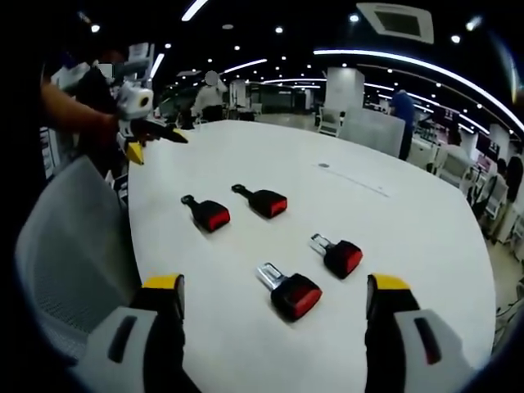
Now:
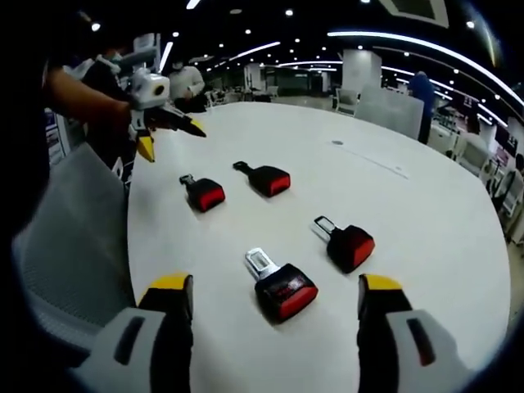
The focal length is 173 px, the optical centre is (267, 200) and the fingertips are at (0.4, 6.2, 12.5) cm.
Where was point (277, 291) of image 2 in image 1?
[290, 296]
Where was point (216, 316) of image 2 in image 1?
[237, 321]
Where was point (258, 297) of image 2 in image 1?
[273, 302]
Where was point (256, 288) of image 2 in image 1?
[271, 295]
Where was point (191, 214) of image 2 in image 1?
[199, 234]
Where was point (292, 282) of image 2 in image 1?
[302, 288]
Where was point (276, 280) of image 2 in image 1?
[289, 286]
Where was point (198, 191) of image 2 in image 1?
[204, 213]
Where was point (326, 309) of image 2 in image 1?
[328, 309]
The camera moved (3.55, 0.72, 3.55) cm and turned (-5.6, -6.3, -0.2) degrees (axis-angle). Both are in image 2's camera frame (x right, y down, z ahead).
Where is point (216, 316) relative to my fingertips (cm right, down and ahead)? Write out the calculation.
Match in image 1: (237, 321)
Lens distortion: too large to triangulate
Depth ≈ 14.1 cm
Right of the camera ≈ -5.1 cm
Down from the camera ≈ 11.7 cm
Offset = (right, down, depth) - fingertips = (-5.1, 11.7, 14.1) - (0.4, 6.2, 12.5) = (-5.5, 5.5, 1.6) cm
Between the fingers? no
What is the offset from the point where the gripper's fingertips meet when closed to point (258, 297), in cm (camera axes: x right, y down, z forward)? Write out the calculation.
Match in image 1: (273, 302)
Lens distortion: too large to triangulate
Depth ≈ 14.8 cm
Right of the camera ≈ -0.9 cm
Down from the camera ≈ 9.3 cm
Offset = (right, down, depth) - fingertips = (-0.9, 9.3, 14.8) - (0.4, 6.2, 12.5) = (-1.3, 3.1, 2.3) cm
Between the fingers? no
